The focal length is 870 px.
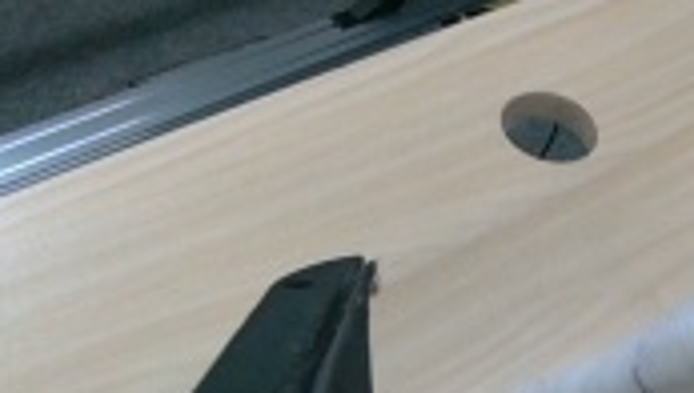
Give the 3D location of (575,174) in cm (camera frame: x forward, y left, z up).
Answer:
(40.6, -10.9, 1.1)

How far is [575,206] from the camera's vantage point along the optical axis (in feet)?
1.287

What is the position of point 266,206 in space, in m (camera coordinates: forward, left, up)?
(0.381, 0.032, -0.005)

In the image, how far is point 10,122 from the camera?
1263 millimetres

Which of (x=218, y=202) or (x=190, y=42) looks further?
(x=190, y=42)

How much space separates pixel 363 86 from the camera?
43.5cm

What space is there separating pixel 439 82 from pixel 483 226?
0.094 metres

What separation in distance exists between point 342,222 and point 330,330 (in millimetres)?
294

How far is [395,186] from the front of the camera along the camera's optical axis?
39.4 cm

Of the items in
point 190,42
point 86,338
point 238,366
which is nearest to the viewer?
point 238,366

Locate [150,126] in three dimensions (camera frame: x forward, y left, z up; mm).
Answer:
(1263, 259, 93)

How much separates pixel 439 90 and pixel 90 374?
21.1cm

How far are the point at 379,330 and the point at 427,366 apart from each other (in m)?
0.024

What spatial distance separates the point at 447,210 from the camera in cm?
38.6

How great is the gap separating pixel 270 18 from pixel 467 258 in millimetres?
1133

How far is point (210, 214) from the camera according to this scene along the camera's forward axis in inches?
14.85

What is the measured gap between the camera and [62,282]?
13.80 inches

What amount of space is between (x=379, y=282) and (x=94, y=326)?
10.7cm

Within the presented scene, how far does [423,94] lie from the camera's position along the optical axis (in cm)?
43.5

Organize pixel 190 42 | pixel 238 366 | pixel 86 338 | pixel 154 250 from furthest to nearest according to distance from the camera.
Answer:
pixel 190 42 > pixel 154 250 > pixel 86 338 > pixel 238 366

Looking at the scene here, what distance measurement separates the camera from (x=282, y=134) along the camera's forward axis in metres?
0.411

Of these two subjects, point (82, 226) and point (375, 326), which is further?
point (82, 226)

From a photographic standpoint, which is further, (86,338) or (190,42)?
(190,42)
